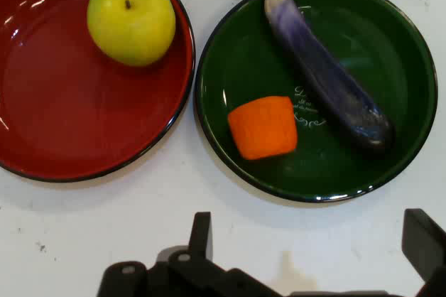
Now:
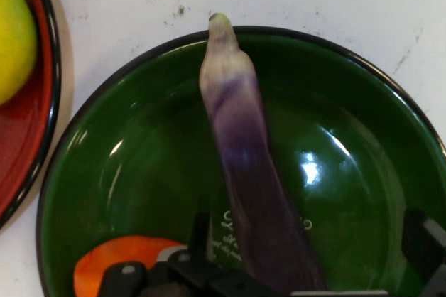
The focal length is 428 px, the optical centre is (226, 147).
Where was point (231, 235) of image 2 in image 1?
[302, 99]
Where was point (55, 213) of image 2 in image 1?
[205, 101]
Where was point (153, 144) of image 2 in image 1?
[244, 63]
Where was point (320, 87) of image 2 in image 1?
[327, 6]
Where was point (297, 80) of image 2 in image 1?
[314, 7]
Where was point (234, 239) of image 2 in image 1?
[304, 100]
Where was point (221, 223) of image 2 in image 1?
[295, 94]
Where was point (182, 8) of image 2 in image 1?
out of view
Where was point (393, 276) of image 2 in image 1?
[401, 93]
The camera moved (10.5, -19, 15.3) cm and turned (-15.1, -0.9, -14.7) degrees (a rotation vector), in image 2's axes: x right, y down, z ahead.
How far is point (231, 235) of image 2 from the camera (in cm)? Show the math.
In image 1: (302, 99)
Lens distortion: small
With the camera's turn undone = (302, 99) rotated by (15.1, 0.9, 14.7) degrees = (339, 3)
Disparity in y = 3 − 235 = -232 px
Pixels from centre = 3 − 147 = -144 px
Depth = (focal length × move down − pixels from centre × move ahead) / disparity = (428 × (-19) − (-144) × 15.3) / (-232) = (-8132 − (-2203.2)) / (-232) = -5928.8 / (-232) = 25.6 cm
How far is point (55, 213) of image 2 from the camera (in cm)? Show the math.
In image 1: (205, 101)
Lens distortion: small
With the camera's turn undone = (205, 101) rotated by (15.1, 0.9, 14.7) degrees = (239, -21)
Disparity in y = -21 − 213 = -234 px
Pixels from centre = -21 − 147 = -168 px
Depth = (focal length × move down − pixels from centre × move ahead) / disparity = (428 × (-19) − (-168) × 15.3) / (-234) = (-8132 − (-2570.4)) / (-234) = -5561.6 / (-234) = 23.8 cm
